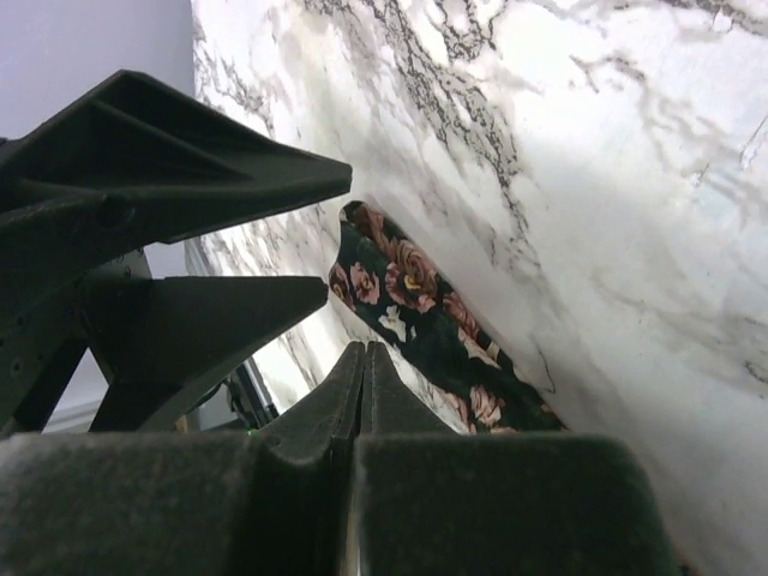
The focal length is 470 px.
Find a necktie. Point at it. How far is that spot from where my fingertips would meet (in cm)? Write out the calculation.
Where the fingertips would meet: at (368, 352), depth ≈ 14.9 cm
Necktie: at (413, 306), depth ≈ 16.0 cm
Ahead = object depth - fingertip depth = 16.0 - 14.9 = 1.1 cm
Right of the fingertips ≈ 1.5 cm
Down from the fingertips ≈ -1.4 cm
Straight-line distance = sqrt(ahead^2 + right^2 + down^2) = sqrt(1.1^2 + 1.5^2 + (-1.4)^2) = 2.3 cm
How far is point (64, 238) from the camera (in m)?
0.097
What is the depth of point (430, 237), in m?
0.170
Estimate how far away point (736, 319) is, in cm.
9.2
